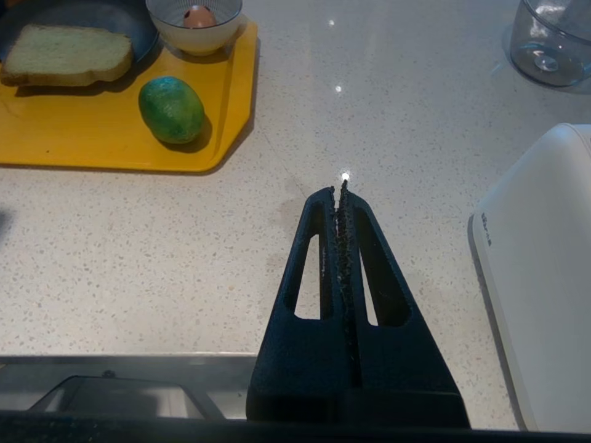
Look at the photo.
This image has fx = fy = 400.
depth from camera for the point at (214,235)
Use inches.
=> 15.0
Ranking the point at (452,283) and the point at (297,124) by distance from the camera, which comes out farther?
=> point at (297,124)
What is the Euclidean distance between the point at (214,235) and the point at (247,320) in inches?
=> 3.5
